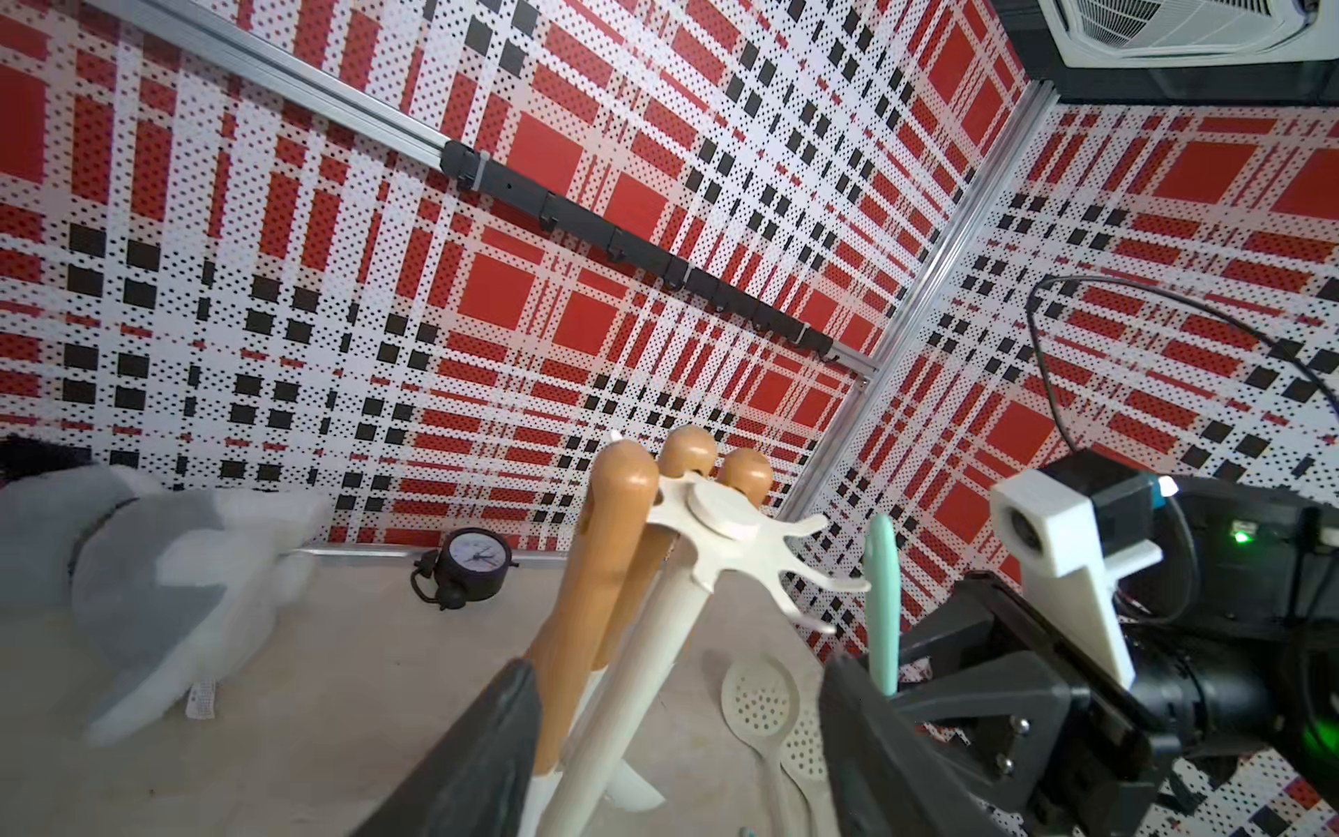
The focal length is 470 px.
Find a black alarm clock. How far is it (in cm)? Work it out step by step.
Location: (467, 568)
Edge pixels: (441, 545), (487, 598)
Size in the image = sqrt((487 - 441)^2 + (598 - 545)^2) = 70 px
Physical size: about 8.4 cm
Depth = focal length * physical size / size in the image = 470 * 8.4 / 70 = 56.4 cm
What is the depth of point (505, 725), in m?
0.076
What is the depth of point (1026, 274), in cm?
74.5
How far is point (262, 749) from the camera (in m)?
0.378
